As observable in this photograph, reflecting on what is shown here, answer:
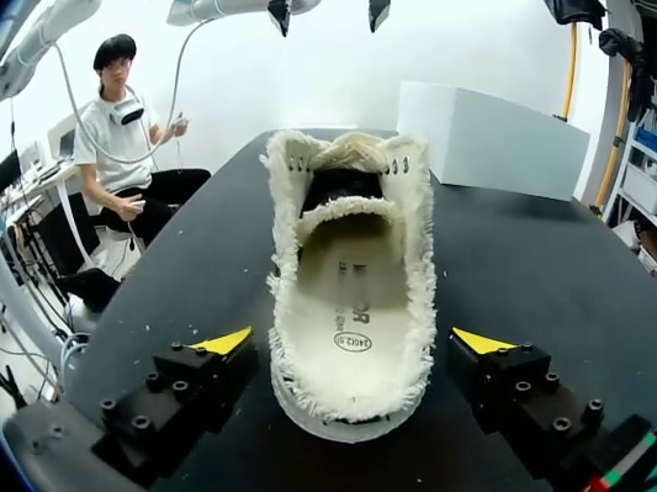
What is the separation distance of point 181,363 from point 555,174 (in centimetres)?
50.1

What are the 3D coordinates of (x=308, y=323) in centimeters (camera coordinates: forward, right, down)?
(11.6, -1.0, 3.6)

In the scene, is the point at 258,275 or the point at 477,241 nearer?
the point at 258,275

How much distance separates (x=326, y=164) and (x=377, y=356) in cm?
13.5

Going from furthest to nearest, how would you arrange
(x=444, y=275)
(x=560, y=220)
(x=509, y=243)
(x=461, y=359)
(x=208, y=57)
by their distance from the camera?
(x=208, y=57) → (x=560, y=220) → (x=509, y=243) → (x=444, y=275) → (x=461, y=359)

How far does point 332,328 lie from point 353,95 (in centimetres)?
145.0

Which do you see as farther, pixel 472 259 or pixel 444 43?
pixel 444 43

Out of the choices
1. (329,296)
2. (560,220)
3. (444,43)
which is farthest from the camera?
(444,43)

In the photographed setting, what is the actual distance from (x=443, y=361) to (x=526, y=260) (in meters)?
0.152

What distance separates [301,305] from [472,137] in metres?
0.316

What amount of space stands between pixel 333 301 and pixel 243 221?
16.4 cm

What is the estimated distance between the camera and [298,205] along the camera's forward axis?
13.6 cm

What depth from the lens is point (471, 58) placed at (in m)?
1.038

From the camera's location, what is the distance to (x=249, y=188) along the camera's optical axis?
1.069 feet

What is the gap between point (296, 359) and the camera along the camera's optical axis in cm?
8.6

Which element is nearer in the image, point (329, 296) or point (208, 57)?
point (329, 296)

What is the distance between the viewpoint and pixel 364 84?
1.226 meters

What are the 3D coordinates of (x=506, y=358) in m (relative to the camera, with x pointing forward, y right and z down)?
(0.061, 0.054, 0.035)

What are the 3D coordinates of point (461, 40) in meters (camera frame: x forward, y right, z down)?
(0.978, 0.719, -1.183)

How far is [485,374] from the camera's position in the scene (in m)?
0.063

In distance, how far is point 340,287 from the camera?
138 millimetres

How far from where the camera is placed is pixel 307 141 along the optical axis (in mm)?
148

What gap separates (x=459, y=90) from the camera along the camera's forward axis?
0.254m
